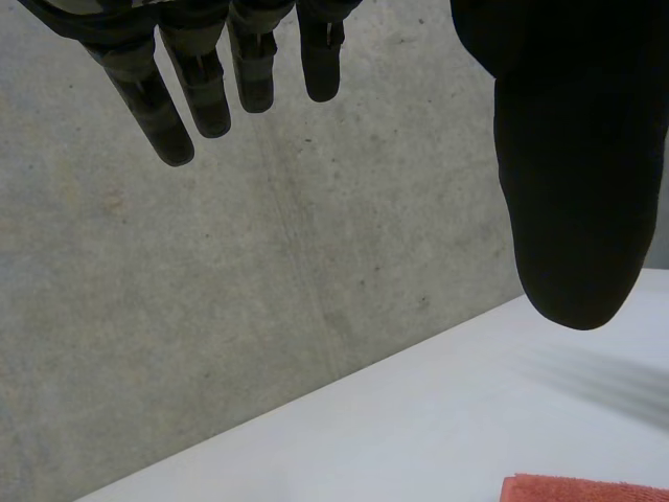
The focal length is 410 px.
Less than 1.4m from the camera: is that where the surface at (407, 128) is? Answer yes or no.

yes

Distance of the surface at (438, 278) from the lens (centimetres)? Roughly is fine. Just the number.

82

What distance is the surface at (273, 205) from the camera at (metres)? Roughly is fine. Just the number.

0.70

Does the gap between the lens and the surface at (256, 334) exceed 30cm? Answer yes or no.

yes

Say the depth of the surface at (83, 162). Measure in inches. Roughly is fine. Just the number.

24

